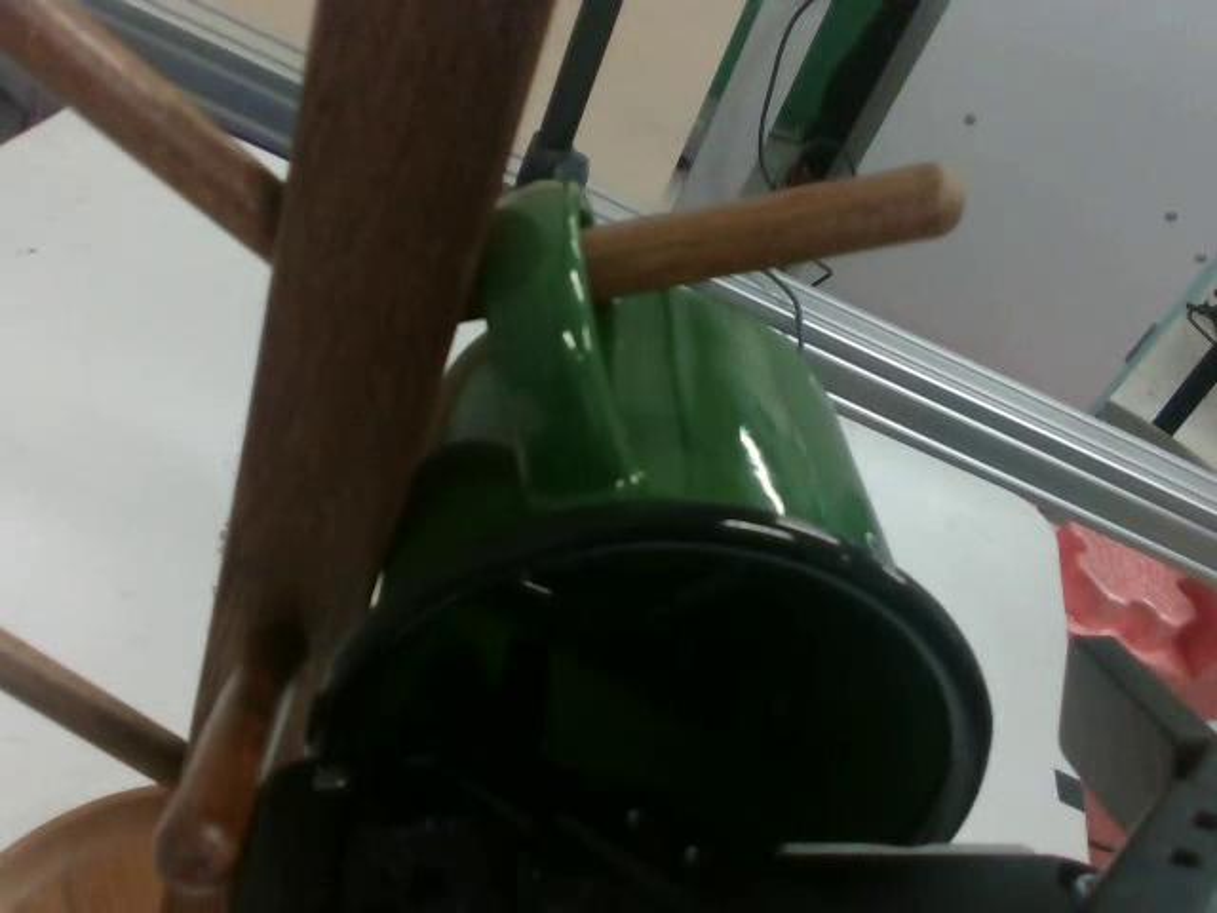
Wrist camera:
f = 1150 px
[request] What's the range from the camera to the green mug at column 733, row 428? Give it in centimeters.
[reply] The green mug at column 733, row 428 sits about 15.6 centimeters away.
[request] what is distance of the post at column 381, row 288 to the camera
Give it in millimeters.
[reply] Roughly 126 millimeters from the viewpoint.
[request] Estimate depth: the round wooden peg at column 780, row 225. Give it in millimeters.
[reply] It's roughly 128 millimeters from the lens.
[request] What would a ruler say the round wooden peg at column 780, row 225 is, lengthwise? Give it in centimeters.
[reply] I'd say 4.2 centimeters.
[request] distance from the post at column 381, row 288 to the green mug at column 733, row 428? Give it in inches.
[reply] About 2.1 inches, straight-line.
